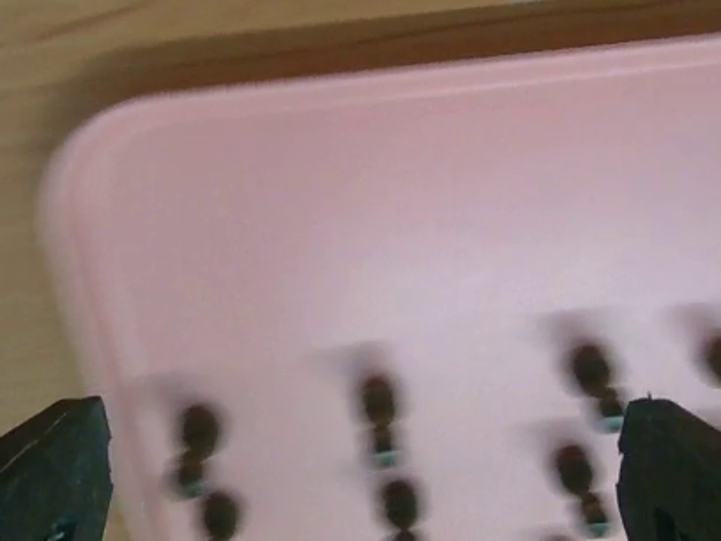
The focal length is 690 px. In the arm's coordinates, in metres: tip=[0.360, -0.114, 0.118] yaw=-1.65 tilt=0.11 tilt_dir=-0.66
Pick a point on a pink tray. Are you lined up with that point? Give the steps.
Pink tray: at (432, 223)
Where the gripper would land: (344, 191)
Offset right in the image: about 0.025 m
Offset up in the image: about -0.010 m
Image right, in the arm's axes = (cos(yaw), sin(yaw)) = (cos(-1.65), sin(-1.65)) = (-0.079, -0.997)
Image up, in the arm's axes = (-sin(yaw), cos(yaw)) = (0.997, -0.079)
Move = offset right * image right + offset up * image up = 0.025 * (-0.079, -0.997) + (-0.010) * (0.997, -0.079) = (-0.012, -0.024) m
New position = tip + move = (0.360, -0.114) + (-0.012, -0.024) = (0.348, -0.138) m
Length of the move = sqrt((-0.012)^2 + (-0.024)^2) = 0.027 m
Lined up (within 0.02 m)? 0.027 >= 0.02, so no
